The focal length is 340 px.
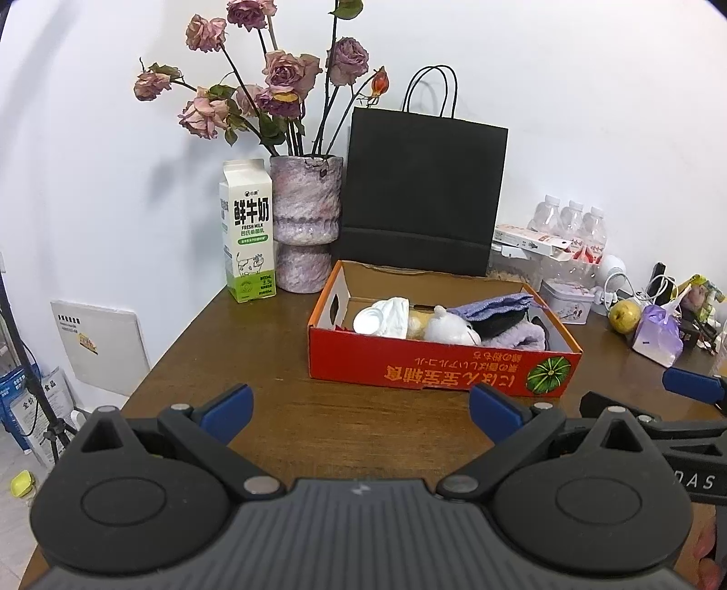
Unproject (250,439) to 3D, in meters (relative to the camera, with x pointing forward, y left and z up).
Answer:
(0.296, 0.107, -0.132)

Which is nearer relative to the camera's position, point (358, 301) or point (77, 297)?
point (358, 301)

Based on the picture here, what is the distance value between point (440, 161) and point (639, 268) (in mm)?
619

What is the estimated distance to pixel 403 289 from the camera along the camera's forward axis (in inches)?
22.39

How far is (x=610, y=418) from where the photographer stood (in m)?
0.077

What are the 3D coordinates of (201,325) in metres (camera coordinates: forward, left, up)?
(0.473, 0.244, -0.034)

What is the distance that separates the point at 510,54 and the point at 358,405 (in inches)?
26.74

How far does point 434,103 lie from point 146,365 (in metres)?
0.994

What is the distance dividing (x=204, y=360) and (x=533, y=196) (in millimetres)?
659

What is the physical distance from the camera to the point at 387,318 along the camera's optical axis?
0.424 metres

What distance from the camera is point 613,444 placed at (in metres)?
0.075

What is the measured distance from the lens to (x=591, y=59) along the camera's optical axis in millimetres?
452

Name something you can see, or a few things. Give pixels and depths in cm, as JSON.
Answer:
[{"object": "red cardboard box", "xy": [436, 368], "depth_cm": 36.2}, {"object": "white bottle", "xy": [368, 322], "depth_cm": 42.1}, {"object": "black paper bag", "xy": [423, 195], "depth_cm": 51.7}, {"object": "milk carton", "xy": [247, 232], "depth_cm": 50.6}, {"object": "white plush toy", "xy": [448, 328], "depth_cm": 35.1}, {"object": "purple cloth", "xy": [495, 303], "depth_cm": 36.7}]

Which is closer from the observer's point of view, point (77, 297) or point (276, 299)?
point (276, 299)

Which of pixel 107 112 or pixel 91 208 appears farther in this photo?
pixel 91 208

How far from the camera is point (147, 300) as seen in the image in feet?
2.478

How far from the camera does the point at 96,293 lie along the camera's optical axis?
756 mm

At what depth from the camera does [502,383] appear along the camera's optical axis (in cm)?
36.6
